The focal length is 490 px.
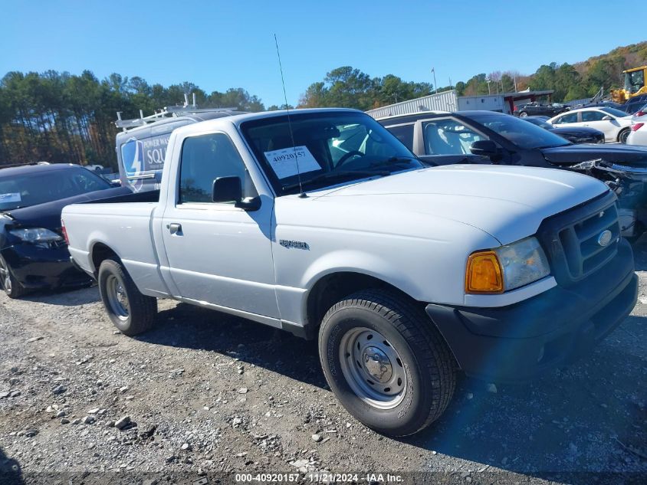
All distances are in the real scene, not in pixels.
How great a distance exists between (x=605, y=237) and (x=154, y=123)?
343 inches

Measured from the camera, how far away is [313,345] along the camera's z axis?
163 inches

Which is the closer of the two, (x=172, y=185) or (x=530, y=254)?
(x=530, y=254)

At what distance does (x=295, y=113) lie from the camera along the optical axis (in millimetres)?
3832

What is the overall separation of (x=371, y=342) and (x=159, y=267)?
7.12ft

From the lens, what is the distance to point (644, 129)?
9326mm

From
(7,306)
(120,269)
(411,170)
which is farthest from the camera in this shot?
(7,306)

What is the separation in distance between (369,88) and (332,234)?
6992 centimetres

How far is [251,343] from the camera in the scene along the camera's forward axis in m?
4.33

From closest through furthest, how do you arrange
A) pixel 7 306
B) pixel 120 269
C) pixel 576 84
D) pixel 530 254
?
pixel 530 254 < pixel 120 269 < pixel 7 306 < pixel 576 84

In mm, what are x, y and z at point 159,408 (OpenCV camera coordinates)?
(-1148, 1166, 3411)

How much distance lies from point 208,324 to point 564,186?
357cm

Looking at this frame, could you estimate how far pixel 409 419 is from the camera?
8.55 feet

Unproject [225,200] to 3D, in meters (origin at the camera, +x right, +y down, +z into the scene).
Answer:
(-0.62, -0.27, 3.11)

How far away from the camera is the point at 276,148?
3.45 meters

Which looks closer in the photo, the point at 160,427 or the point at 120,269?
the point at 160,427

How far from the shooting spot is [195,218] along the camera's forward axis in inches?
143

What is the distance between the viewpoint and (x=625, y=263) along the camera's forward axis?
289 centimetres

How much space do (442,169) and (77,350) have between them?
378 cm

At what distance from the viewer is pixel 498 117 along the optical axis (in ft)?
21.3

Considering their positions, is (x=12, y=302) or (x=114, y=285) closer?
(x=114, y=285)

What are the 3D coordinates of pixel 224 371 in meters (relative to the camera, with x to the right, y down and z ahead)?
(-0.78, 1.02, 3.87)

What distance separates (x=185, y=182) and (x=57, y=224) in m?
3.82
